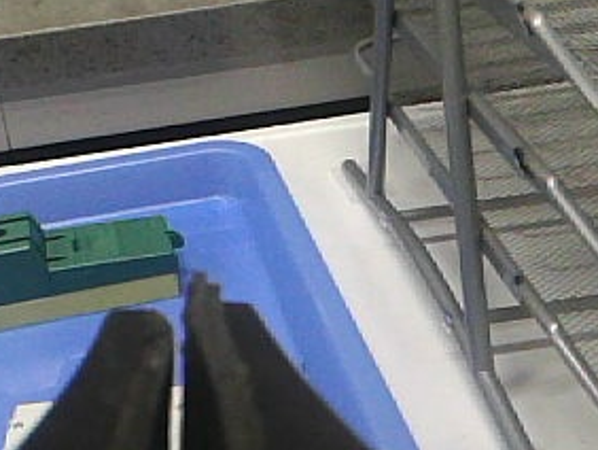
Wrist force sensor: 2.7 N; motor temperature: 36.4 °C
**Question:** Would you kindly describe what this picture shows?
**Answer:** A dark gripper reaches over a blue tray holding a green and beige object, with a grey metal wire rack standing to the right.

**Question:** How far is point (x=138, y=7) to the green block located at (x=66, y=270)? Tell me briefly.
**Answer:** About 9.4 inches.

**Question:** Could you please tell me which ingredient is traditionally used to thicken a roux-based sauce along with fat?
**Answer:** Flour

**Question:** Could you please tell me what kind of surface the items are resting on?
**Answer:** A white tabletop

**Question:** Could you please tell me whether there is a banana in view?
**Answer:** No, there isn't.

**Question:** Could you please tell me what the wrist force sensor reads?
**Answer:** The wrist force sensor reads 2.7 N.

**Question:** What depth does the camera see the green block located at (x=66, y=270) at? Answer in a sentence.
**Answer:** Its depth is about 21.1 inches.

